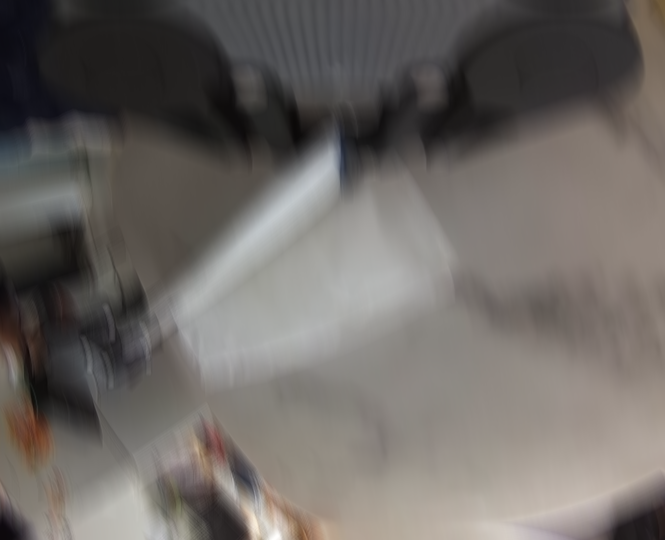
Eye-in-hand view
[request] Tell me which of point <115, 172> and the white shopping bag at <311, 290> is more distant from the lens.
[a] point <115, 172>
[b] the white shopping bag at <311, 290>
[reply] [a] point <115, 172>
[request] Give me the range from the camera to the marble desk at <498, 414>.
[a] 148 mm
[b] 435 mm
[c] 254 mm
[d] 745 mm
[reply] [a] 148 mm
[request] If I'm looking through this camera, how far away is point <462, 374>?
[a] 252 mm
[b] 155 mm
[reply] [b] 155 mm
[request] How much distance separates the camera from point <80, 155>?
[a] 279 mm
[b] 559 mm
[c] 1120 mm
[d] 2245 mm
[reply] [d] 2245 mm
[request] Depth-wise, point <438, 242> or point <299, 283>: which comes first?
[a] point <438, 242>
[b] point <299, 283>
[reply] [a] point <438, 242>
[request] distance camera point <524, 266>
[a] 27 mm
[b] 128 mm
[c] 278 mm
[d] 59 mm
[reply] [b] 128 mm
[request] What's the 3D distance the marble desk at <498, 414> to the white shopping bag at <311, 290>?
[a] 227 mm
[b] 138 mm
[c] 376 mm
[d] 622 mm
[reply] [b] 138 mm
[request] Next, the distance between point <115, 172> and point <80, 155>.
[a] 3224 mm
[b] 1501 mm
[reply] [a] 3224 mm
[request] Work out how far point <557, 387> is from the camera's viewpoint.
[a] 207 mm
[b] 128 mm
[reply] [b] 128 mm
